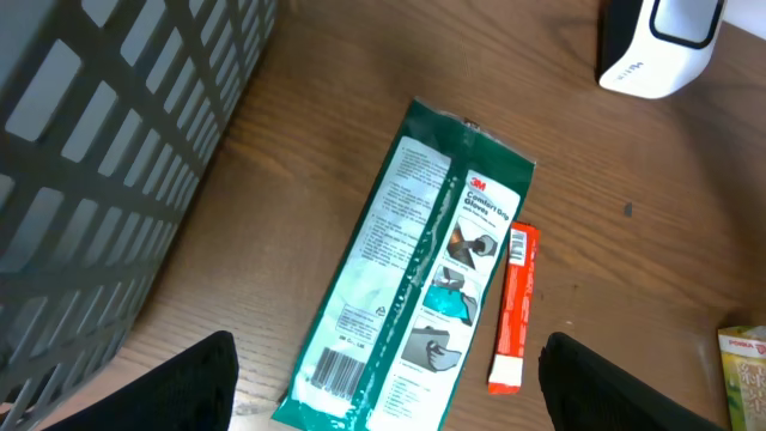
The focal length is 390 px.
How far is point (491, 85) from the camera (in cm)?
39.3
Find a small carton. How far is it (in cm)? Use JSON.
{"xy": [740, 339], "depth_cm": 38.7}
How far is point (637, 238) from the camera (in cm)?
40.5
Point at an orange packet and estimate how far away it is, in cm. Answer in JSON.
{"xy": [524, 235], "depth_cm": 37.3}
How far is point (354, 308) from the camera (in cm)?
32.5
